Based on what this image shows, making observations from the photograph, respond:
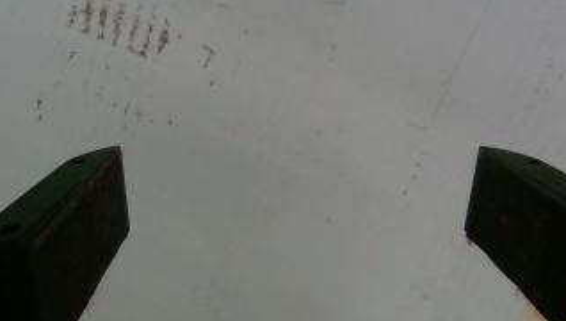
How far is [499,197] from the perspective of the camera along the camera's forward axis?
89 mm

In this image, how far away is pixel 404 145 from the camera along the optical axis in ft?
0.890

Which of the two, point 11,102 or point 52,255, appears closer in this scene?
point 52,255

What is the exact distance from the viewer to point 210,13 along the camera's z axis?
25.7 centimetres

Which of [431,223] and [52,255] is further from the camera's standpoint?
[431,223]

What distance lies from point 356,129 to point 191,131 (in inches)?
4.61

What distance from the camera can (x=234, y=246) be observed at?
294 millimetres

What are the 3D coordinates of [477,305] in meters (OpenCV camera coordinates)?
(0.142, 0.105, 0.296)

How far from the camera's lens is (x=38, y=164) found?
28.7 centimetres

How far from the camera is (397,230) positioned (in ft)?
0.936

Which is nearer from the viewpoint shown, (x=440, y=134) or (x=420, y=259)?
(x=440, y=134)

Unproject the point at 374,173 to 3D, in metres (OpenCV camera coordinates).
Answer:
(0.064, 0.009, 0.277)

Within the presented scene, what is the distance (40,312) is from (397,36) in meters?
0.250

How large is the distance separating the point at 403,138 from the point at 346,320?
14.4 cm

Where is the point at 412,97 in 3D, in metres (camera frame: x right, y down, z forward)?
(0.086, -0.043, 0.264)

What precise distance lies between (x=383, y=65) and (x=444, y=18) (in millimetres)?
47

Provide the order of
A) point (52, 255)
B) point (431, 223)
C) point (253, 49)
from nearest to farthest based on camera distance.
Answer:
point (52, 255) < point (253, 49) < point (431, 223)

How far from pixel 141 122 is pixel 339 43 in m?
0.151

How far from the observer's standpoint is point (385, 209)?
0.925ft

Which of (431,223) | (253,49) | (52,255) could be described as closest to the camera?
(52,255)

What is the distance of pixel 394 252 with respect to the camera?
0.289m

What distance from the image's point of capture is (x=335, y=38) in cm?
25.8

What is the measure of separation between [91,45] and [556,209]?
0.284m
